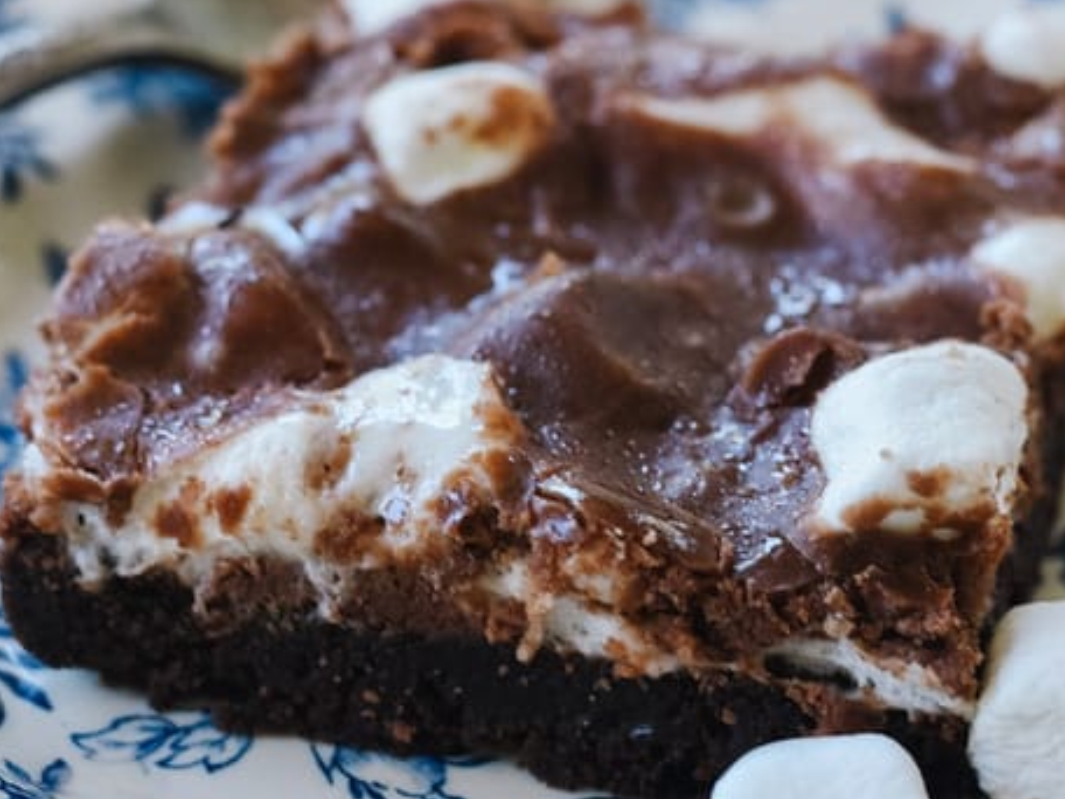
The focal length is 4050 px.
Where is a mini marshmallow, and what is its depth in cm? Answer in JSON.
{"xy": [809, 120], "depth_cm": 27.4}
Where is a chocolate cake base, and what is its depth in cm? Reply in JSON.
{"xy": [444, 695], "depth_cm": 24.9}
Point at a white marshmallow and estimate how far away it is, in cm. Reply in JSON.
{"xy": [311, 475], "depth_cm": 24.5}
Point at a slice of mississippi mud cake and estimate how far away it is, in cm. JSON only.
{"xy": [585, 391], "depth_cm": 24.8}
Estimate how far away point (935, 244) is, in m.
0.265
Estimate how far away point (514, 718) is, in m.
0.248
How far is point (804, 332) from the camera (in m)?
0.251
